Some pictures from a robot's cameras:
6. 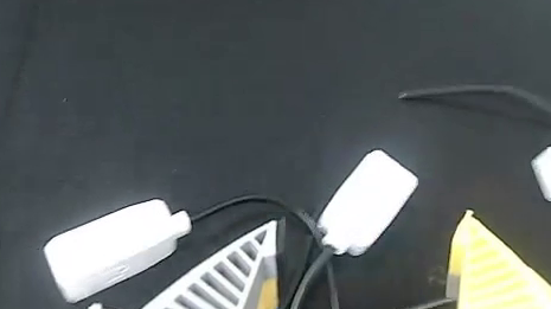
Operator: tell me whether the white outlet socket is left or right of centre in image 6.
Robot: right
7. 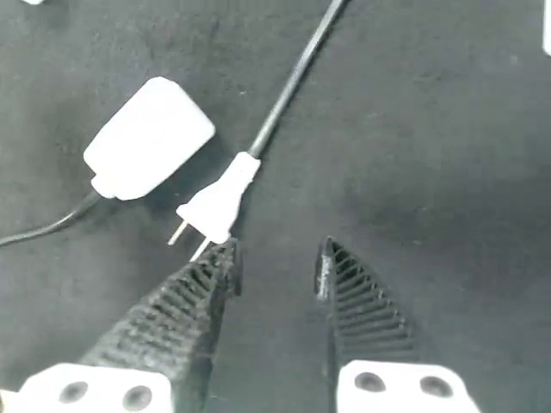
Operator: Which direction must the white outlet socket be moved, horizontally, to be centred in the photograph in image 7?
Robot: right
